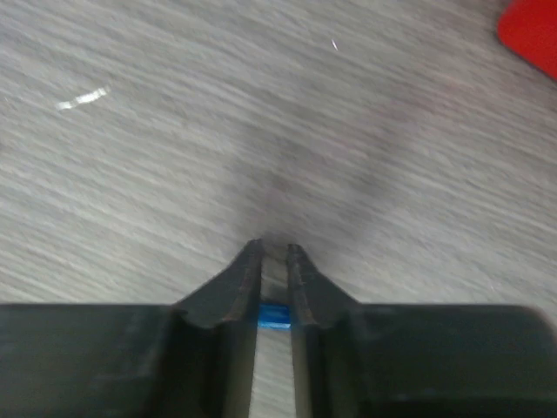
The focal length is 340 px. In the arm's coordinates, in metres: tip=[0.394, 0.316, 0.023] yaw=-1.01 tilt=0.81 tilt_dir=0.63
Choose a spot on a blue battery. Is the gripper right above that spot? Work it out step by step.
Blue battery: at (273, 315)
Spot straight below the gripper: (273, 248)
Offset right in the picture ≈ 0.001 m
Offset up in the picture ≈ -0.029 m
Picture right, in the arm's axes = (cos(yaw), sin(yaw)) = (cos(-1.01), sin(-1.01)) = (0.532, -0.847)
Picture up, in the arm's axes = (-sin(yaw), cos(yaw)) = (0.847, 0.532)
Move = offset right * picture right + offset up * picture up = 0.001 * (0.532, -0.847) + (-0.029) * (0.847, 0.532) = (-0.024, -0.016) m
New position = tip + move = (0.394, 0.316) + (-0.024, -0.016) = (0.370, 0.300) m
Distance to move = sqrt((-0.024)^2 + (-0.016)^2) = 0.029 m
Lined up (within 0.02 m)? 0.029 >= 0.02, so no
